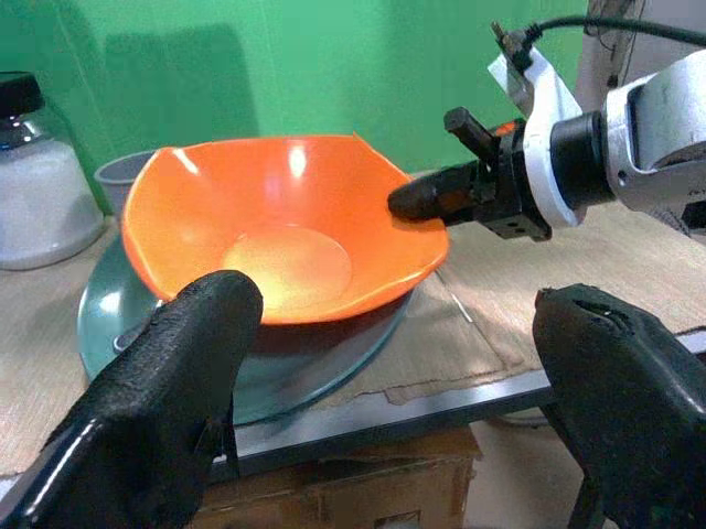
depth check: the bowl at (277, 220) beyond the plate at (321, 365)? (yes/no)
Yes
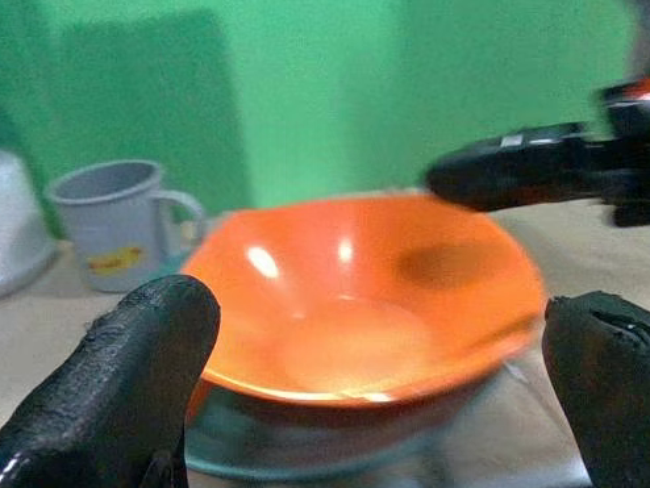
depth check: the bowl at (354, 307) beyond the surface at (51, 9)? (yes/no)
No
